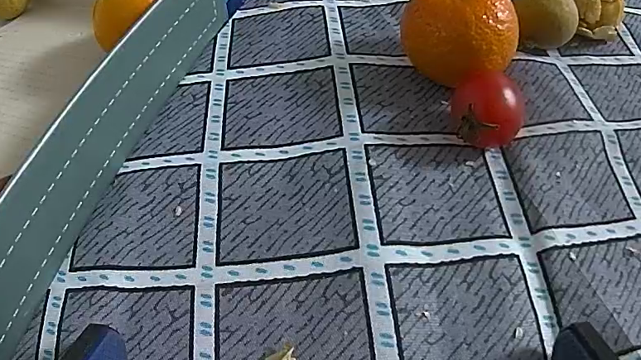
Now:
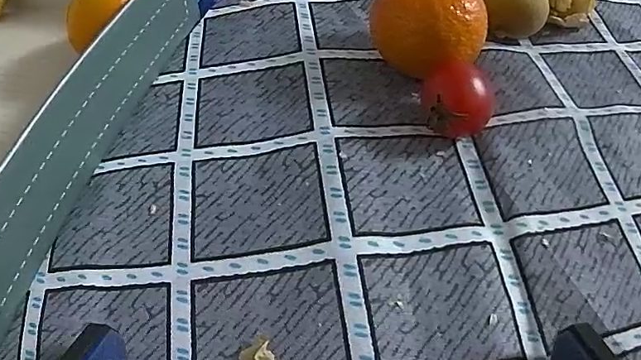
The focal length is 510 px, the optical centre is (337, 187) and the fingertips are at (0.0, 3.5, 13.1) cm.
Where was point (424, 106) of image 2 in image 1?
[454, 115]
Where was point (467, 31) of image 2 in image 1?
[499, 40]
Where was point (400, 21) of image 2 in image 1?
[431, 28]
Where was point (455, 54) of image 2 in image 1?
[486, 63]
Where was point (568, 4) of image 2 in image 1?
[597, 16]
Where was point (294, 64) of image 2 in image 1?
[323, 69]
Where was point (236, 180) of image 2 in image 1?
[263, 183]
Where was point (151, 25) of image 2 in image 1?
[179, 24]
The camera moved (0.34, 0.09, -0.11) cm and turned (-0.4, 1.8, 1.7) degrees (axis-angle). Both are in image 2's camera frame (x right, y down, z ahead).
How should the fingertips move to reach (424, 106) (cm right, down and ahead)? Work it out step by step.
Same point in image 1: (454, 115)
Lens distortion: too large to triangulate
Estimated depth ≈ 15.1 cm
Right of the camera = (x - centre x) × depth / focal length = (424 - 337) × 15.1 / 510 = 2.6 cm
Down from the camera = (y - centre y) × depth / focal length = (106 - 187) × 15.1 / 510 = -2.4 cm
From the fingertips = (right, down, depth) - fingertips = (2.6, -2.4, 15.1) - (0.0, 3.5, 13.1) = (2.6, -5.9, 2.0) cm
Between the fingers? no
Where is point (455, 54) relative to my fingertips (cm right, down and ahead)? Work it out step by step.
Same point in image 1: (486, 63)
Lens distortion: too large to triangulate
Estimated depth ≈ 15.4 cm
Right of the camera ≈ 3.7 cm
Down from the camera ≈ -4.2 cm
From the fingertips = (right, down, depth) - fingertips = (3.7, -4.2, 15.4) - (0.0, 3.5, 13.1) = (3.7, -7.7, 2.3) cm
Between the fingers? no
